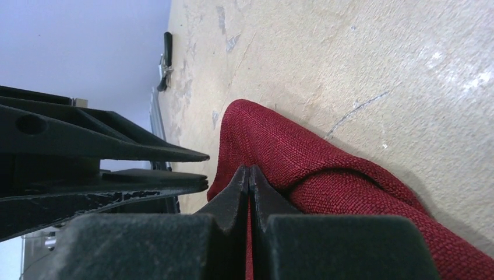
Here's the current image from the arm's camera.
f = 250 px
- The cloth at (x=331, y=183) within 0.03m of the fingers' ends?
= no
